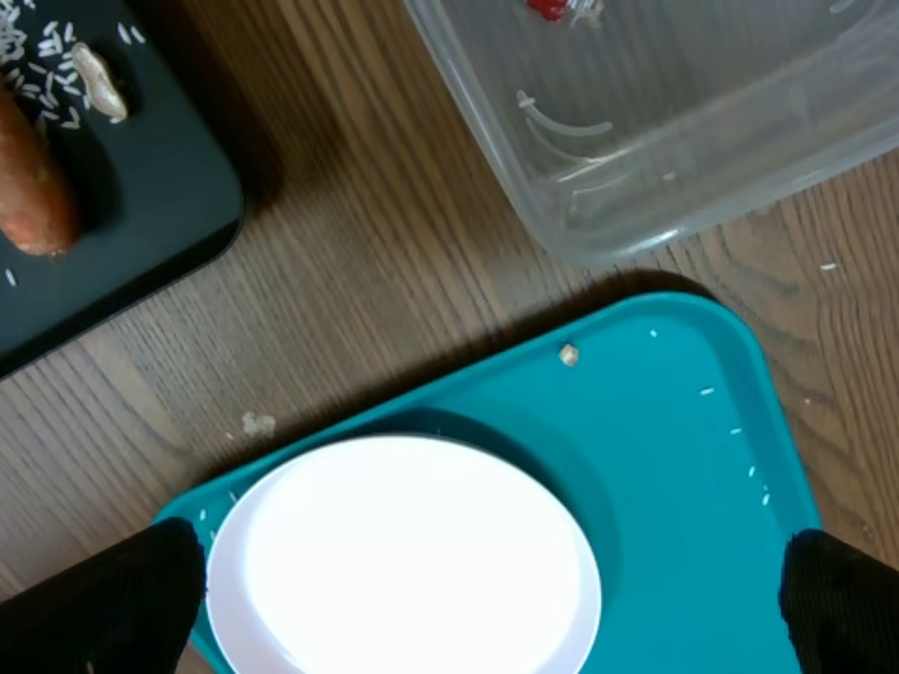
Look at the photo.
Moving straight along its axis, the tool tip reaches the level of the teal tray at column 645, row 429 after 16.6 centimetres.
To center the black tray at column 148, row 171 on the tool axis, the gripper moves 13.8 centimetres to the left and 2.7 centimetres up.
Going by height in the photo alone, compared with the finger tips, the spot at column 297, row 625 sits lower.
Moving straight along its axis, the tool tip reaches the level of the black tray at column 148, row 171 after 17.3 centimetres.
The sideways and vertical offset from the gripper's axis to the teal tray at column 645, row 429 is 7.0 centimetres to the right and 9.0 centimetres down.
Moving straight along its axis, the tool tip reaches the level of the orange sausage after 14.9 centimetres.
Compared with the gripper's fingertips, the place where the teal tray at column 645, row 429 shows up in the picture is higher.
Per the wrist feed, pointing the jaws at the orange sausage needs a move up.
